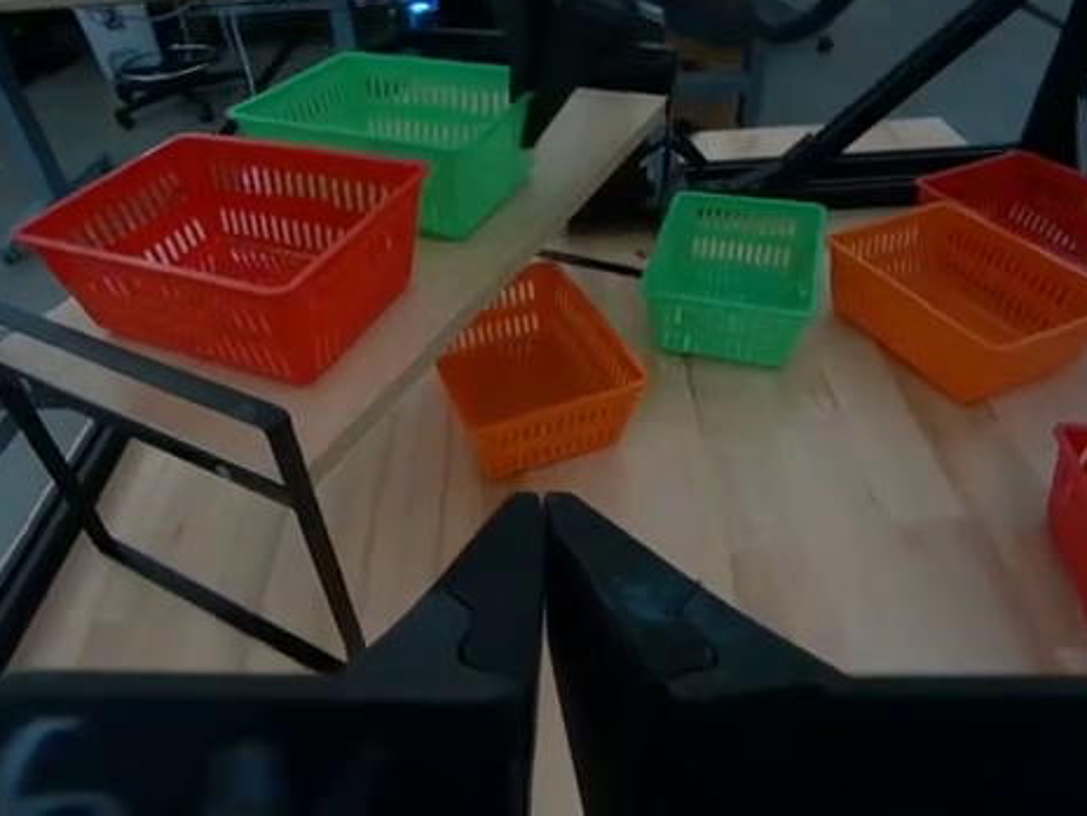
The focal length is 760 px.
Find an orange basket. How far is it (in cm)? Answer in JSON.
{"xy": [542, 374], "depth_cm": 53.8}
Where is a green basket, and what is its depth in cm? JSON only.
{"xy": [408, 109], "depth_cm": 47.6}
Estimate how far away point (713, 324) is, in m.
0.515
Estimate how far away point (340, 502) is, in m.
0.465
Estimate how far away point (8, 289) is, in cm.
234.9
